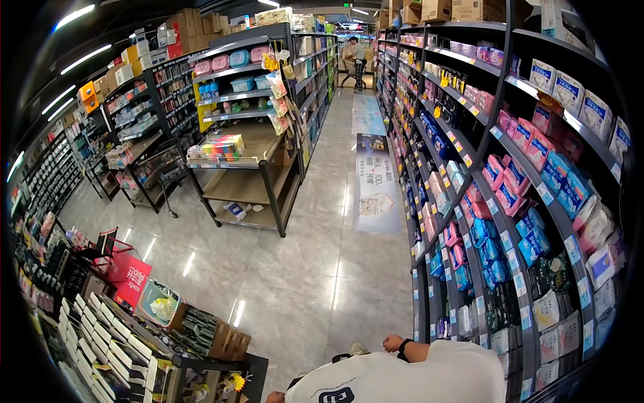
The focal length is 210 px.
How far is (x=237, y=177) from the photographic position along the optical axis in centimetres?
172.3

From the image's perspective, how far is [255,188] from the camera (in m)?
1.629

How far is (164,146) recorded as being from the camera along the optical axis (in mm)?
2077

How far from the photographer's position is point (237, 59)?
3.880 ft

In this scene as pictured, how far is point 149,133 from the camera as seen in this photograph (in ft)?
6.405

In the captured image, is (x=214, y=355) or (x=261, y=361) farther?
(x=261, y=361)

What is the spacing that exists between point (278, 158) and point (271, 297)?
117.9 cm

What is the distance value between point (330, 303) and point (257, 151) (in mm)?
1322

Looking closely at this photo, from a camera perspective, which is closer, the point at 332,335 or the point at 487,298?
the point at 487,298

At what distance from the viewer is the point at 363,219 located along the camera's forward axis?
2038 millimetres

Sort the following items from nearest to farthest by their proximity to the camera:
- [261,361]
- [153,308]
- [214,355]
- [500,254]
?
[500,254], [214,355], [153,308], [261,361]

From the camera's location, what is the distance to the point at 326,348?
120.9 cm

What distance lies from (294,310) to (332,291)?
1.233 ft

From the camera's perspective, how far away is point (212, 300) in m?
1.502

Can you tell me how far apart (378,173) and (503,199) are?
6.395ft

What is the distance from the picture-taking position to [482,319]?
0.539 meters

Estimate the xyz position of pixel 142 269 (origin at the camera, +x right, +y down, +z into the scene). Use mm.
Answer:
(-2082, 812, 1603)

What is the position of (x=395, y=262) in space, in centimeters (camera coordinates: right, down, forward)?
(66.8, 56.8, 171.9)

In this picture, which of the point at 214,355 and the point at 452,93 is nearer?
the point at 214,355

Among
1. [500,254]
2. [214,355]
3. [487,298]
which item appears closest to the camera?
[487,298]

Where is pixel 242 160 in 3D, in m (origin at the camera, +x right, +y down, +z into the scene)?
(-0.553, -0.274, 1.344)

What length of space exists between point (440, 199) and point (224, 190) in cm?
175.1

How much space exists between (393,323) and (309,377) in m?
1.273
